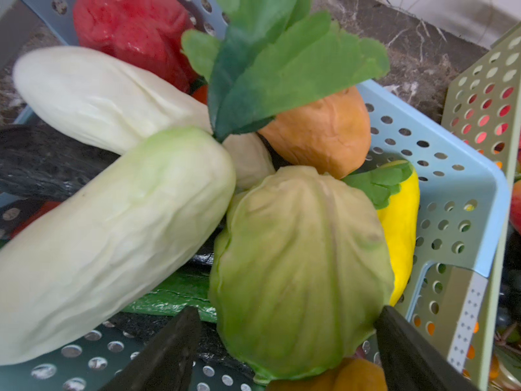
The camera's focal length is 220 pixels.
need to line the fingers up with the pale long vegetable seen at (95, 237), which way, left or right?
Left

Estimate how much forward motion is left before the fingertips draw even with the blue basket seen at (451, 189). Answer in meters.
0.09 m

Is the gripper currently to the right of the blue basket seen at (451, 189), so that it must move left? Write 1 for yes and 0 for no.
0

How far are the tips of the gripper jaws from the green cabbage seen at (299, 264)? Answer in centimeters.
3 cm

